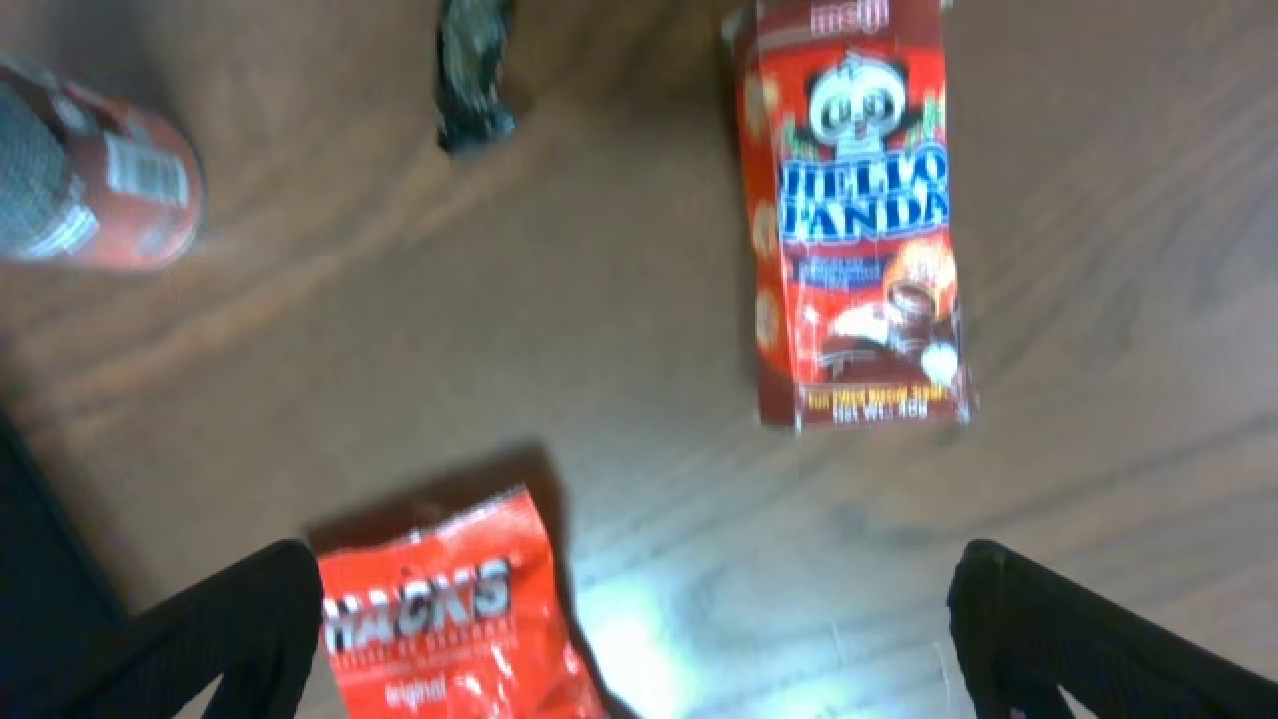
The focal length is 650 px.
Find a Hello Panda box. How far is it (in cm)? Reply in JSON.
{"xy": [859, 210], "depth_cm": 20.8}
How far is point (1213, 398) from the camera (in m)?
0.249
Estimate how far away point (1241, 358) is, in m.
0.247
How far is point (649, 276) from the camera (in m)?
0.261
